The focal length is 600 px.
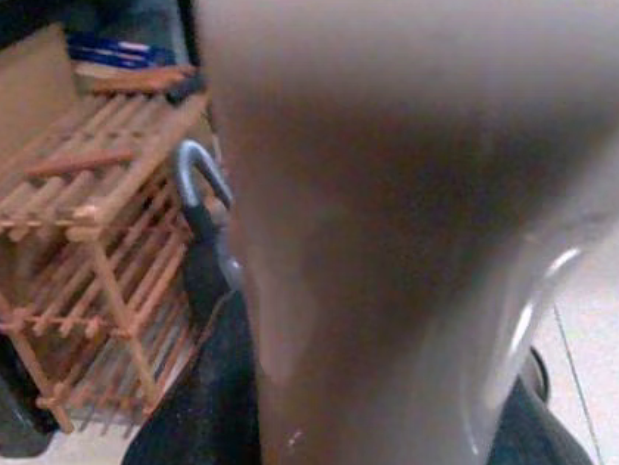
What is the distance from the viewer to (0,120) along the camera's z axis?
93.3 cm

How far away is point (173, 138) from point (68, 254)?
0.273 m

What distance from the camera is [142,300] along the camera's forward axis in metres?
0.887

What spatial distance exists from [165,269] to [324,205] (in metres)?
0.924

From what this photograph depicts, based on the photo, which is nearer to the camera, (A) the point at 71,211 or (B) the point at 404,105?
(B) the point at 404,105

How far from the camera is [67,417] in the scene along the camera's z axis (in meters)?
0.982

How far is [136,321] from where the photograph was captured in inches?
33.08

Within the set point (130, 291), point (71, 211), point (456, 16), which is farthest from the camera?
point (130, 291)

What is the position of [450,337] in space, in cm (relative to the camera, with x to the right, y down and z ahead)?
(1.3, 1.0, 5.7)

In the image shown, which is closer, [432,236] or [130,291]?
[432,236]

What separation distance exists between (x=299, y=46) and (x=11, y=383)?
1.001m

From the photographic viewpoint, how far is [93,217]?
750 millimetres

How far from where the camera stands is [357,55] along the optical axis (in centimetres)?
5.0

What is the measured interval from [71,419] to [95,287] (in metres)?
0.272

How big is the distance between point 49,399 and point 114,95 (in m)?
0.558

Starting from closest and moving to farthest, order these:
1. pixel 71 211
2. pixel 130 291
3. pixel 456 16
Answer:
pixel 456 16
pixel 71 211
pixel 130 291

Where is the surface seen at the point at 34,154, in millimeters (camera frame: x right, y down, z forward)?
(-434, -123, 937)

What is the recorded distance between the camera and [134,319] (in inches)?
33.11

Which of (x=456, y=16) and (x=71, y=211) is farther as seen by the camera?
(x=71, y=211)

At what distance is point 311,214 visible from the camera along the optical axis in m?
0.056

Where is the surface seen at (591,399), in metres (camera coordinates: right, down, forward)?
(0.446, 0.264, 0.949)

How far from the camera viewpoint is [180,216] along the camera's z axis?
3.499 ft
